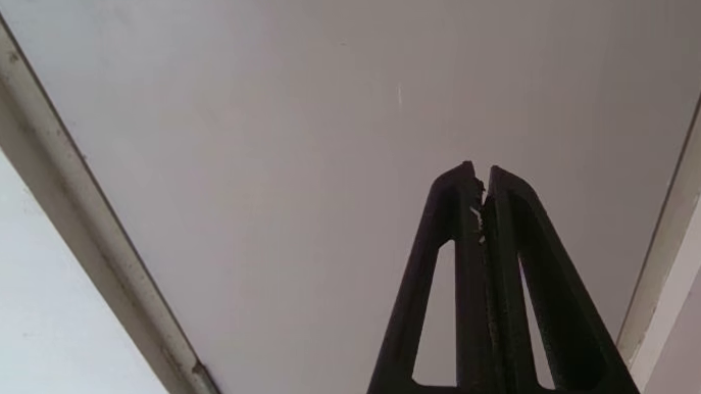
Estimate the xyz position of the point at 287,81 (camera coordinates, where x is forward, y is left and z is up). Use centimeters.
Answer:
(50.9, 4.5, 8.7)

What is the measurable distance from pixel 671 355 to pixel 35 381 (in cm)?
73.2

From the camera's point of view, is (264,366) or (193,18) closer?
(193,18)

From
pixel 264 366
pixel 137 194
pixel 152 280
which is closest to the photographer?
pixel 137 194

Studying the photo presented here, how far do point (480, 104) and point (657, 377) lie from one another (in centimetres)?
48.8

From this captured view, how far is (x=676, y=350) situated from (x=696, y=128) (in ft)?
1.056

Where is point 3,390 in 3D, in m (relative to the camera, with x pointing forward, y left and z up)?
(0.787, 0.389, -0.219)

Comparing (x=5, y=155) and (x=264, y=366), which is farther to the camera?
(x=264, y=366)

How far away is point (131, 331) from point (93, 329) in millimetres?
36

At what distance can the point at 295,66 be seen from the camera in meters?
0.500

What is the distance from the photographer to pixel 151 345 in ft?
2.460

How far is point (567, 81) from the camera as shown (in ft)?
1.664

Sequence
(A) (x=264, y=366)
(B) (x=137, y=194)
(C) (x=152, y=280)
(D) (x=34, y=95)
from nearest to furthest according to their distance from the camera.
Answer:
(D) (x=34, y=95) < (B) (x=137, y=194) < (C) (x=152, y=280) < (A) (x=264, y=366)

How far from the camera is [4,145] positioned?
526mm

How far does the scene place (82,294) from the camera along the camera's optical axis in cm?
65.7

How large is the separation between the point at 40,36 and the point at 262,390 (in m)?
0.524

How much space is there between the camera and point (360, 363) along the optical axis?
815 millimetres

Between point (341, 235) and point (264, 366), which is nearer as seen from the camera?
point (341, 235)

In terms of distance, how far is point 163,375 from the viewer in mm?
779

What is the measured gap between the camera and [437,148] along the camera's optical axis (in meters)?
0.559

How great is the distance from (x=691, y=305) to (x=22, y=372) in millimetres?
727

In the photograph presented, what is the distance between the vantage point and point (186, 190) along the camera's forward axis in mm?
595

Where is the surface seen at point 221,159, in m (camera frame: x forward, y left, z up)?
(0.568, 0.104, 0.031)
